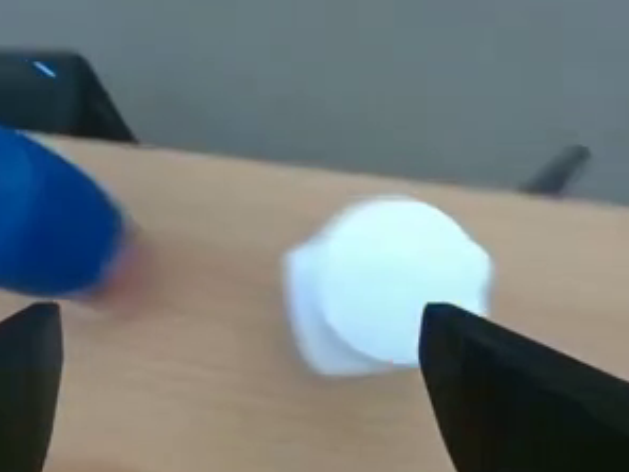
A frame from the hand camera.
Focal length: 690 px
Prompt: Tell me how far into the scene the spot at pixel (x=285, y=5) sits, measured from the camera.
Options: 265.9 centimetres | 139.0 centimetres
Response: 139.0 centimetres

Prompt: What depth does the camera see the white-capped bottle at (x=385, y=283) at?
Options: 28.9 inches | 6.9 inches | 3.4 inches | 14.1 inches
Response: 6.9 inches

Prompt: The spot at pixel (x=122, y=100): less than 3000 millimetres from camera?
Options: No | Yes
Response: Yes

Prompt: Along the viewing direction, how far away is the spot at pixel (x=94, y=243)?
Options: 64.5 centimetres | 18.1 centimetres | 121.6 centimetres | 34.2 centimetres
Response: 18.1 centimetres

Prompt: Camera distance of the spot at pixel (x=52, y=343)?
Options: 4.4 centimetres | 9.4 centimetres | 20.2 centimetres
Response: 9.4 centimetres

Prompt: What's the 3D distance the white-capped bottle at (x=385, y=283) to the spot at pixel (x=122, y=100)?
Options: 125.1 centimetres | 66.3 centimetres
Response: 125.1 centimetres

